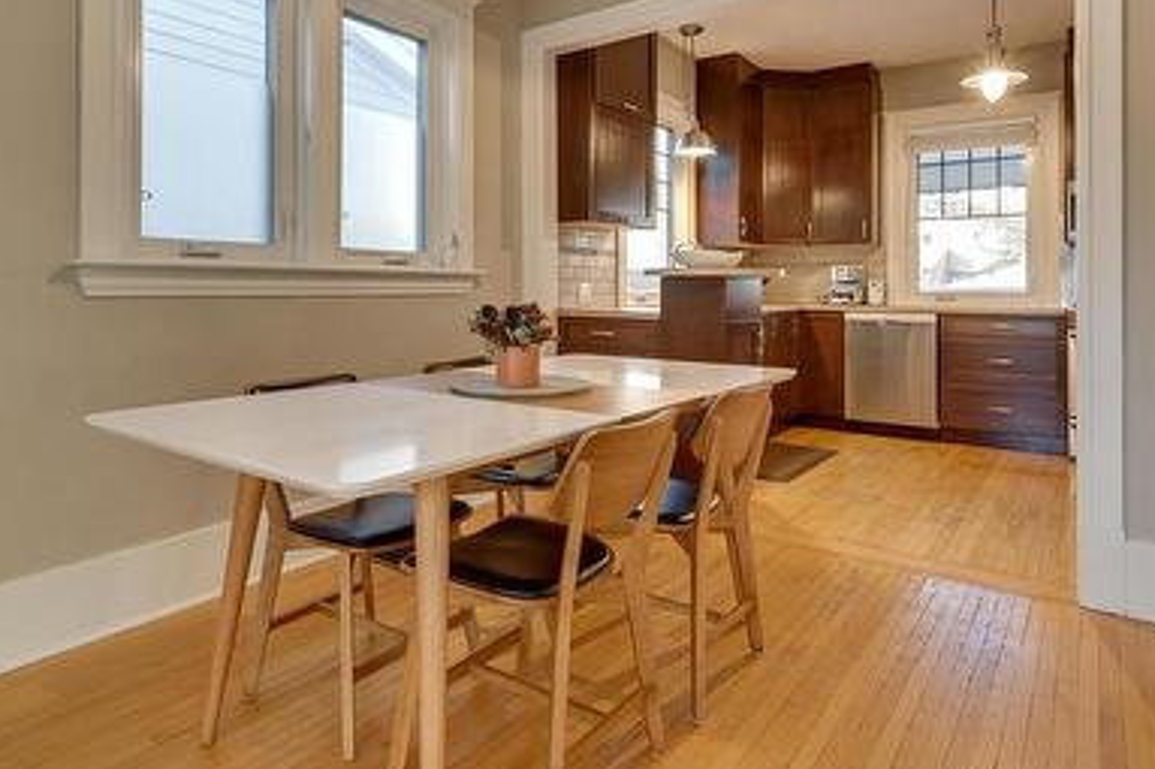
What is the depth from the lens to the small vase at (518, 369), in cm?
199.0
